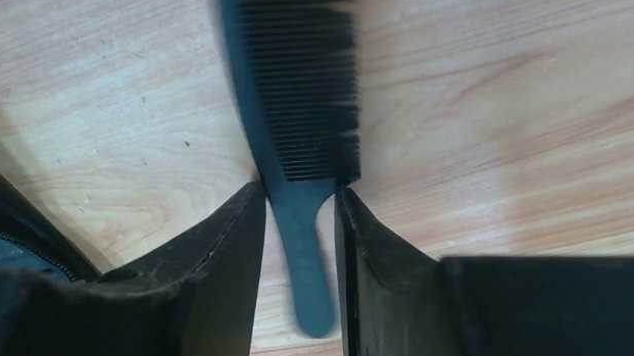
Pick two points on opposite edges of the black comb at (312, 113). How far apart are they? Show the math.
Physical span ≈ 3.4 cm
Edges: (242, 118), (357, 111)
Apparent span = √((357 − 242)² + (118 − 111)²) = 115 px
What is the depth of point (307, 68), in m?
0.121
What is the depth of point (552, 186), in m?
0.145
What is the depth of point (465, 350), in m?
0.030
